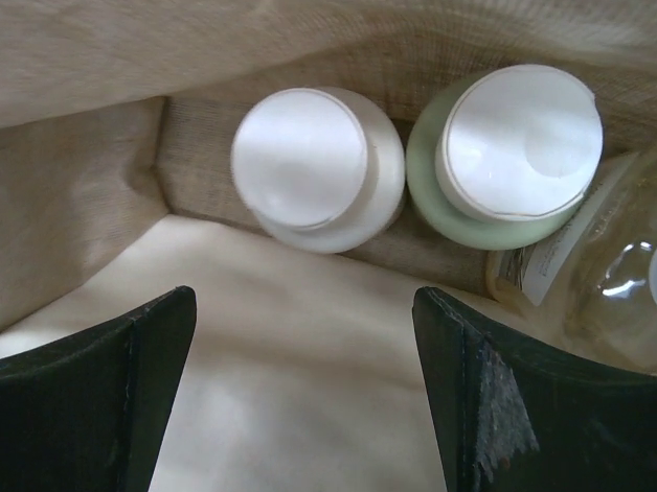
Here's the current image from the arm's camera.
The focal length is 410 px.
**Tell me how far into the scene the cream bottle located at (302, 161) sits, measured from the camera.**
approximately 13.6 cm

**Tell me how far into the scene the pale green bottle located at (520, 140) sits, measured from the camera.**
approximately 12.2 cm

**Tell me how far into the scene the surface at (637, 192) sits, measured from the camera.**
approximately 13.0 cm

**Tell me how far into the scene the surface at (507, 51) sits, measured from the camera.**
approximately 13.3 cm

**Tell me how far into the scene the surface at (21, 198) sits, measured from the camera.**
approximately 21.5 cm

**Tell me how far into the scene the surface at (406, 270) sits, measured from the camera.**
approximately 28.6 cm

